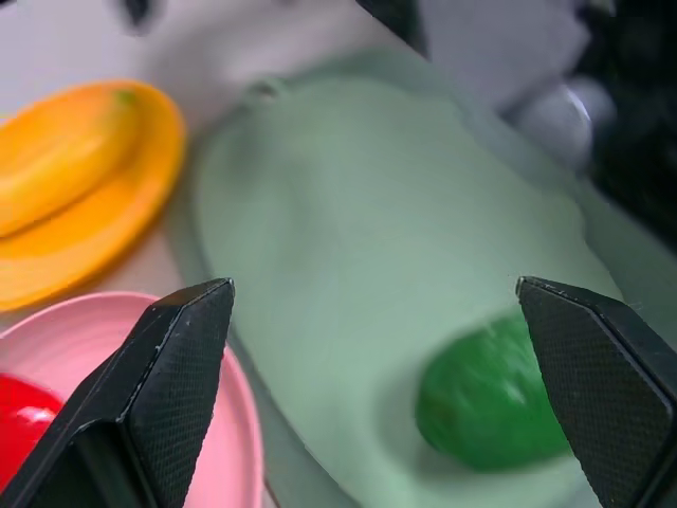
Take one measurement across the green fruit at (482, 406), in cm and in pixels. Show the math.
True size ~ 4.5 cm
Edges: (459, 339), (504, 468)
Size in the image = sqrt((504 - 459)**2 + (468 - 339)**2) = 137 px
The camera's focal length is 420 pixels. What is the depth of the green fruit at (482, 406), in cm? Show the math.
Depth = focal length * true size / size in the image = 420 * 4.5 / 137 = 13.8 cm
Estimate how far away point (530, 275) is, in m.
0.201
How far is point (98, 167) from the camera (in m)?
0.294
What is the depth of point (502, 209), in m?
0.222
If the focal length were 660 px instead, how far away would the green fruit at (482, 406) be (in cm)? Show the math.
Depth = focal length * true size / size in the image = 660 * 4.5 / 137 = 21.7 cm
